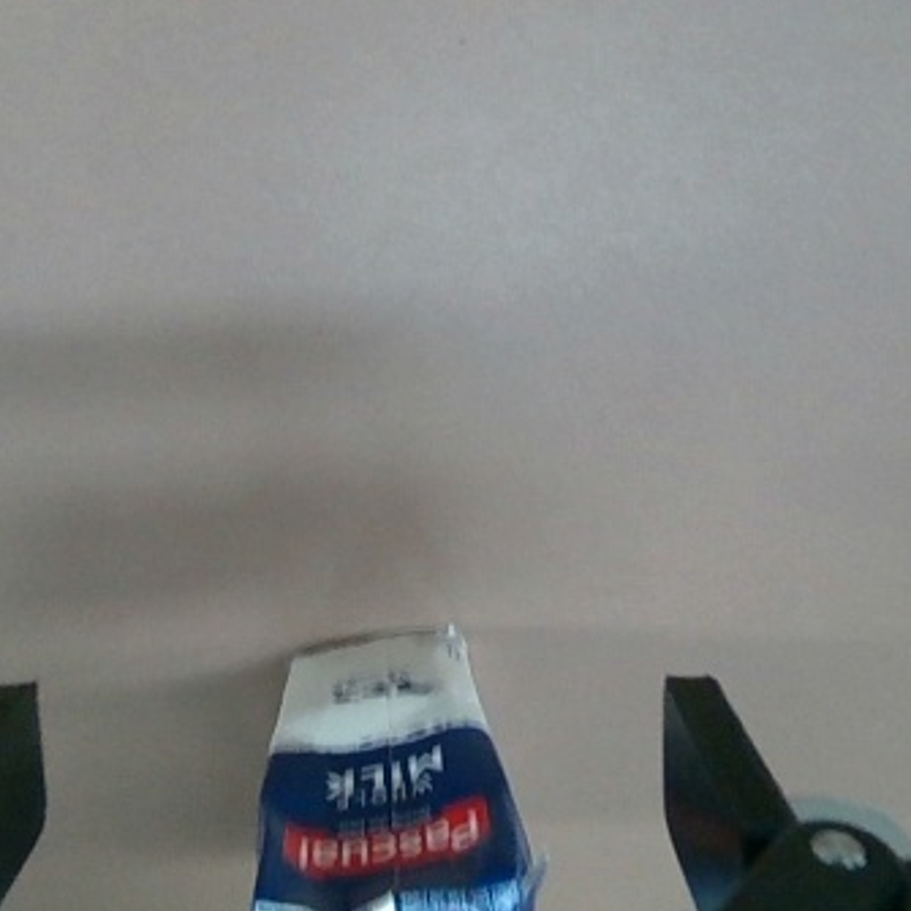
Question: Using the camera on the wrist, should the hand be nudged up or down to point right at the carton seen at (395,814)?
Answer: down

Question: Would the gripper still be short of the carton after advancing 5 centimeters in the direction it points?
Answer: yep

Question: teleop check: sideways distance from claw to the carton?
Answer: right by 0.5 centimeters

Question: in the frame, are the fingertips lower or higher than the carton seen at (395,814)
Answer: higher

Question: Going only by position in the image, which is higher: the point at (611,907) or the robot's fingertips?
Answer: the robot's fingertips

